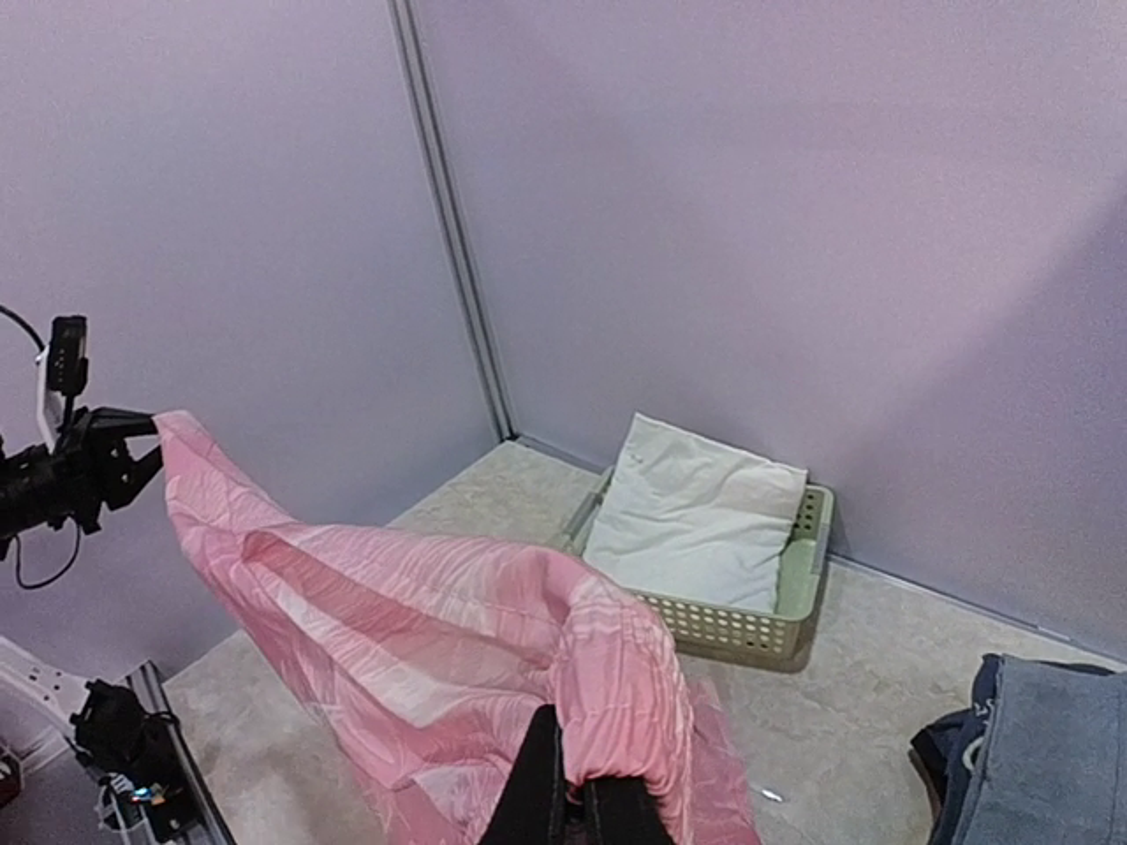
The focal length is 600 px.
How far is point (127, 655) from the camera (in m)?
0.667
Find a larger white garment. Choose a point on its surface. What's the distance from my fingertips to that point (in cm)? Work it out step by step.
Where the fingertips would meet: pixel (573, 729), depth ≈ 9.3 cm
Larger white garment: pixel (694, 520), depth ≈ 73.2 cm
Forward = object depth - fingertip depth = 73.2 - 9.3 = 63.9 cm
Right of the fingertips ≈ 15.9 cm
Down from the fingertips ≈ 7.2 cm
Straight-line distance = √(forward² + right² + down²) = √(63.9² + 15.9² + 7.2²) = 66.2 cm
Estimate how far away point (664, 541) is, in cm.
72.4
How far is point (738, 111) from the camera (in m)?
0.514
